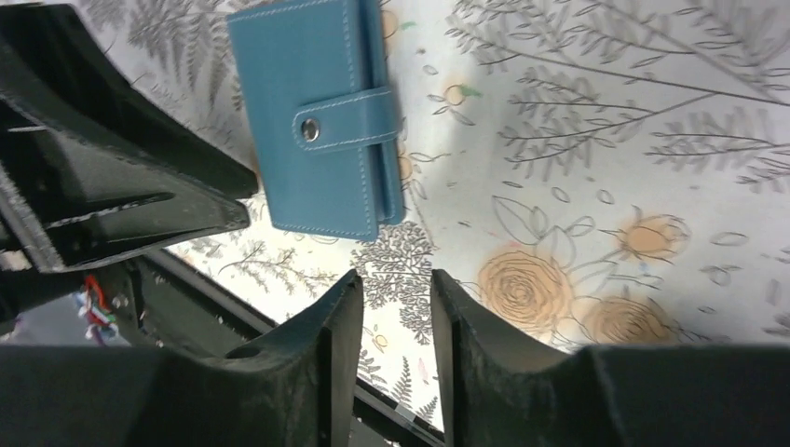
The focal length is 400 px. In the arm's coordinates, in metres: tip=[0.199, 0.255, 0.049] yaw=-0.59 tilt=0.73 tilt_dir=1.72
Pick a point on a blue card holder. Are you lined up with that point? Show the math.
Blue card holder: at (308, 42)
Spot straight below the gripper: (448, 237)
Gap right in the image: about -0.056 m
Gap up in the image: about 0.083 m
Image right, in the arm's axes = (cos(yaw), sin(yaw)) = (cos(-0.59), sin(-0.59)) = (0.831, -0.556)
Image up, in the arm's axes = (-sin(yaw), cos(yaw)) = (0.556, 0.831)
Move = gap right * image right + gap up * image up = -0.056 * (0.831, -0.556) + 0.083 * (0.556, 0.831) = (0.000, 0.100) m
Target = tip + move = (0.199, 0.255) + (0.000, 0.100) = (0.199, 0.355) m
Length of the move = sqrt(0.000^2 + 0.100^2) = 0.100 m
Lined up (within 0.02 m)? 0.100 >= 0.02, so no
